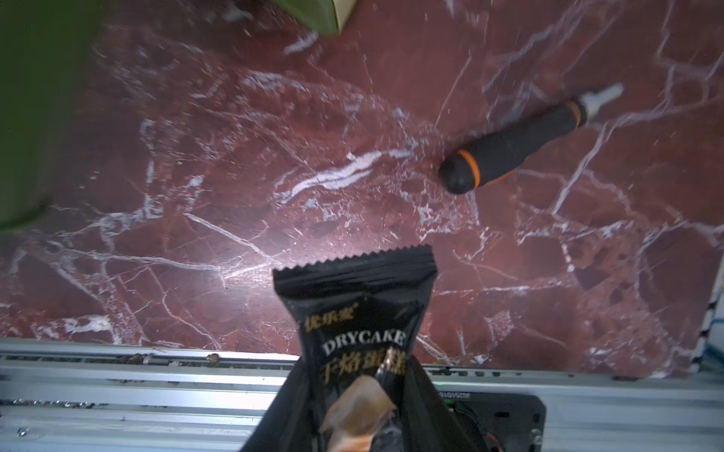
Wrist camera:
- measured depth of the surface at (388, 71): 22.1 cm
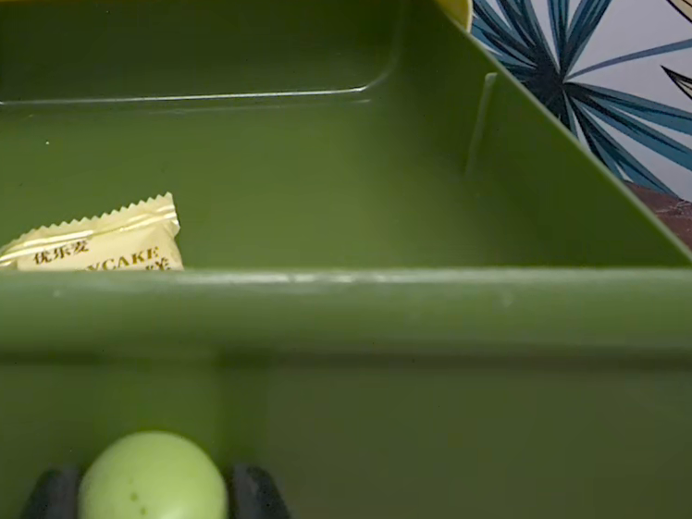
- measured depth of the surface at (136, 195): 20.9 cm
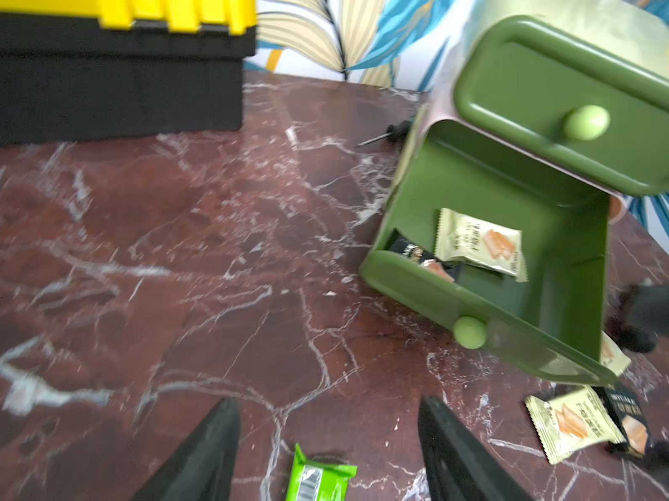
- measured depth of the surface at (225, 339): 25.5 cm
